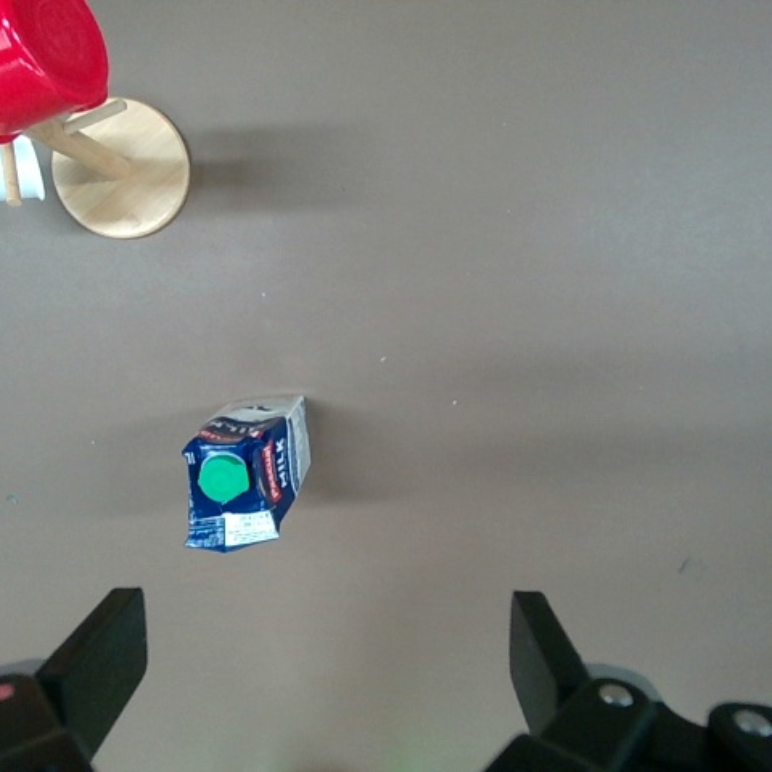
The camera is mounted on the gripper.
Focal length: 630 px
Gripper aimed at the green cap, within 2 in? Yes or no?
no

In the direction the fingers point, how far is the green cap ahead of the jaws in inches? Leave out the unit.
10.3

